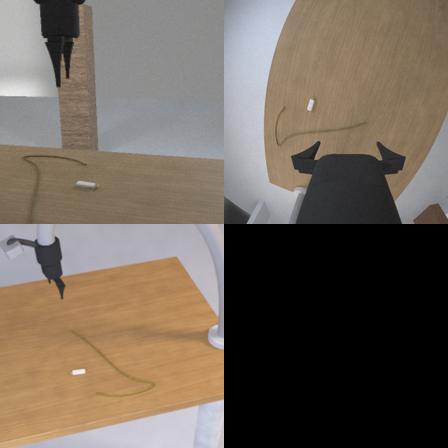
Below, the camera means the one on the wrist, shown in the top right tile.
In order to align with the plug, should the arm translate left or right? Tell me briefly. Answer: The plug? left.
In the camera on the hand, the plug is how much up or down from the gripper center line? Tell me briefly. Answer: Jog 1.9cm up.
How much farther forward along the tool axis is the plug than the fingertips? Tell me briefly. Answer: Looks like 19.5cm.
